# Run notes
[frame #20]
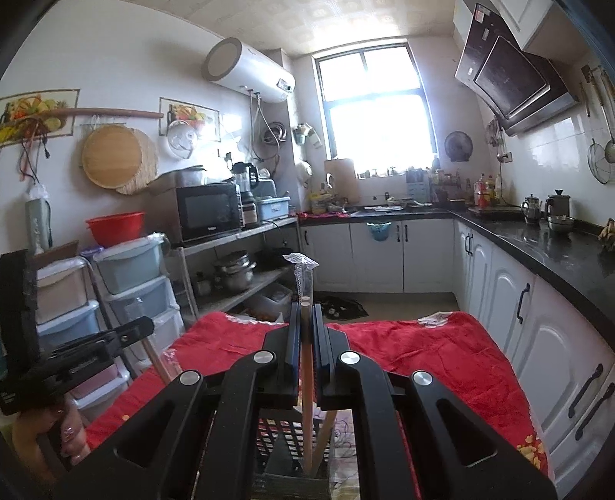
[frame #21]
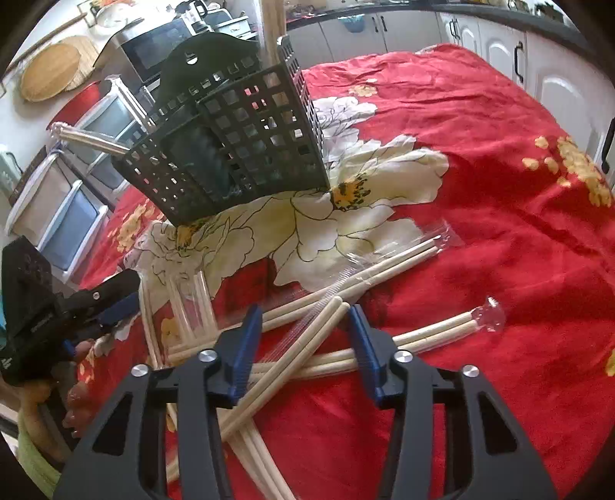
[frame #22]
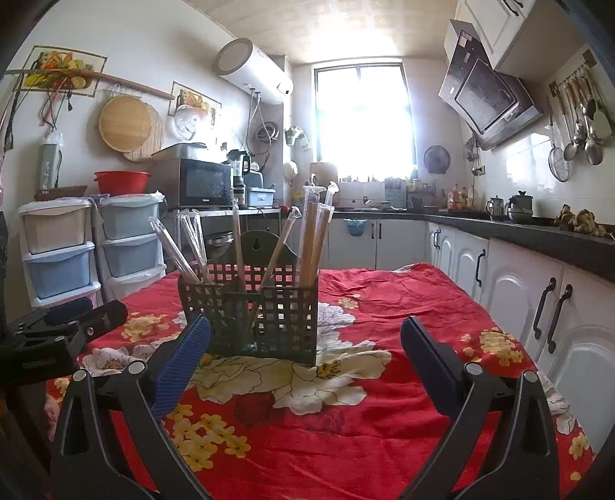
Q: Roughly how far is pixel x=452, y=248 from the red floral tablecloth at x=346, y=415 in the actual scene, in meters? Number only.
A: 1.09
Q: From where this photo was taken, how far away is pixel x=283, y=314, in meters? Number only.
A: 0.26
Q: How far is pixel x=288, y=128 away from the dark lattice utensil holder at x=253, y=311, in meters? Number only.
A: 2.51
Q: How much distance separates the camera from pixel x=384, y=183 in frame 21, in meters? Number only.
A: 0.15
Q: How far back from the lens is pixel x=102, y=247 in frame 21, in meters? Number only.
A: 0.31
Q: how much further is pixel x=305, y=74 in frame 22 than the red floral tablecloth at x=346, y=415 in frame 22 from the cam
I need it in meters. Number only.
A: 2.15
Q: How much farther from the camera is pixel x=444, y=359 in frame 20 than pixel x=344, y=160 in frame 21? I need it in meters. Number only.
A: 0.19
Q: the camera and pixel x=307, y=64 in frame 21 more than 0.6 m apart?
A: Yes
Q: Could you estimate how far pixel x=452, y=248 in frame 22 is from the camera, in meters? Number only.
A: 1.01
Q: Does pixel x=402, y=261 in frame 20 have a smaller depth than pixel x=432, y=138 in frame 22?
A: Yes
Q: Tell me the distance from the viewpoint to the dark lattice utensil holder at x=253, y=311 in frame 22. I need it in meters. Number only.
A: 0.27
